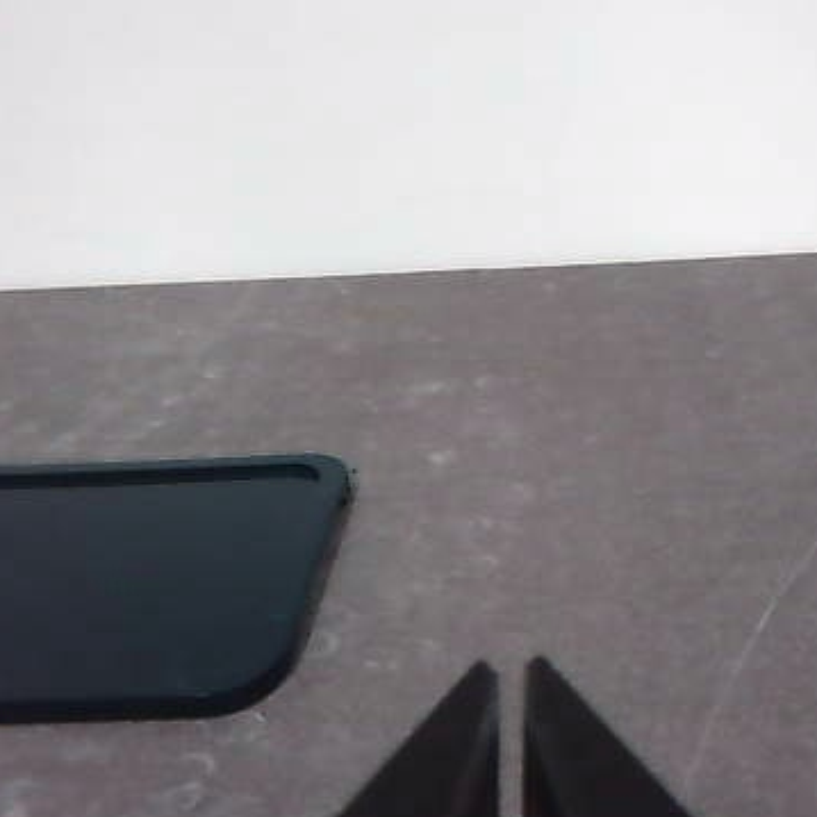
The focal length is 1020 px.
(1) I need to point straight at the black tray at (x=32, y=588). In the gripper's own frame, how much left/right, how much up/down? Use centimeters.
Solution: left 18.1 cm, then down 12.0 cm
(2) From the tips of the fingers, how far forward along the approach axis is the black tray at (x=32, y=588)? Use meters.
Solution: roughly 0.244 m
